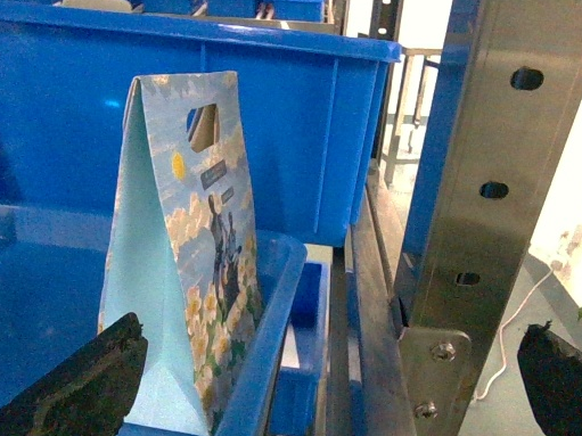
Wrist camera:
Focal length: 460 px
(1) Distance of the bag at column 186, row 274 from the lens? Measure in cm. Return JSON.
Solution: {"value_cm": 18.6}
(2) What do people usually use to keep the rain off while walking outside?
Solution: An umbrella
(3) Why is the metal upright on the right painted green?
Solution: It isn't green; it's bare grey metal.
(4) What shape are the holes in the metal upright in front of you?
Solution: They are rounded ovals.
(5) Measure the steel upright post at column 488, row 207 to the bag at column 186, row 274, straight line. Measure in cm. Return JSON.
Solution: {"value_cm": 13.7}
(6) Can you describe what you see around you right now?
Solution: I see a floral bag with a cut-out handle standing in a blue container, with more blue panels behind it. To the right is a grey metal upright with a row of holes, fixed to a metal rail. Dark gripper fingertips show at the lower left and right edges of the view.
